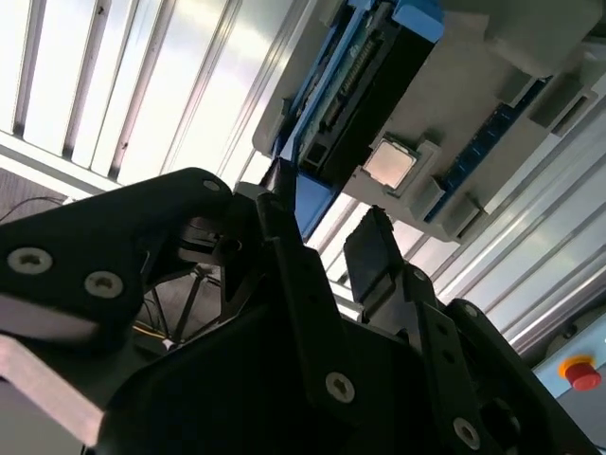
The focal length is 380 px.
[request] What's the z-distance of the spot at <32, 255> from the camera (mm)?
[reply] 64 mm
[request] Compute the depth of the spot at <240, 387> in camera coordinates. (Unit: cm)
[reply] 6.5 cm
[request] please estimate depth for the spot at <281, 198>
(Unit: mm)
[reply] 120 mm
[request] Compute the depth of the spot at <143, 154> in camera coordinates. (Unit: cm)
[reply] 32.1 cm
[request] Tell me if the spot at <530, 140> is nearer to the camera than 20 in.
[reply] Yes
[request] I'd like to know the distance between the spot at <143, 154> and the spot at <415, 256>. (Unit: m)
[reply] 0.269 m
